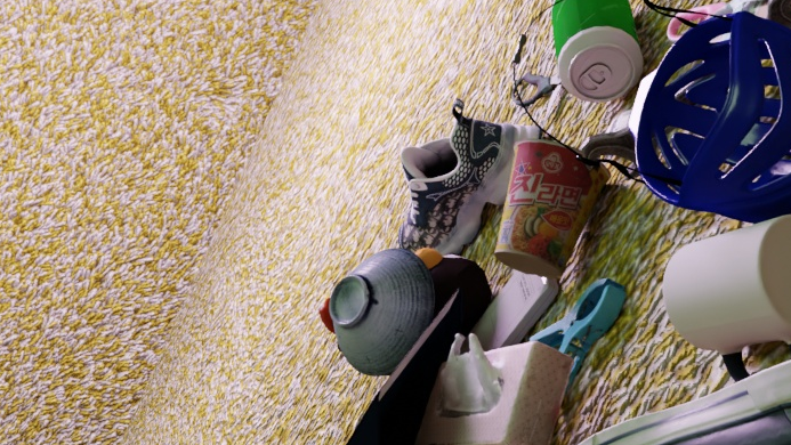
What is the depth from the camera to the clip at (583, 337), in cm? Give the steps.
Edges: (551, 347), (622, 284)
True span parallel to the image plane ≈ 8.6 cm
Apparent span = √((622 − 551)² + (347 − 284)²) = 95 px
Focal length ≈ 1050 px
Distance = focal length × true span / apparent span = 1050 × 8.6 / 95 = 95.1 cm
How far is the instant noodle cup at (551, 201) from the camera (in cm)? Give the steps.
Edges: (569, 148), (512, 269)
True span parallel to the image plane ≈ 12.9 cm
Apparent span = √((569 − 512)² + (269 − 148)²) = 134 px
Distance = focal length × true span / apparent span = 1050 × 12.9 / 134 = 101.1 cm
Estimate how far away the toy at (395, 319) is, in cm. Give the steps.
Edges: (337, 347), (479, 267)
True span parallel to the image plane ≈ 18.1 cm
Apparent span = √((479 − 337)² + (347 − 267)²) = 163 px
Distance = focal length × true span / apparent span = 1050 × 18.1 / 163 = 116.6 cm
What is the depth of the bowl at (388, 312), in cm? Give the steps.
Edges: (383, 249), (383, 376)
True span parallel to the image plane ≈ 13.0 cm
Apparent span = 376 − 249 = 127 px
Distance = focal length × true span / apparent span = 1050 × 13.0 / 127 = 107.5 cm
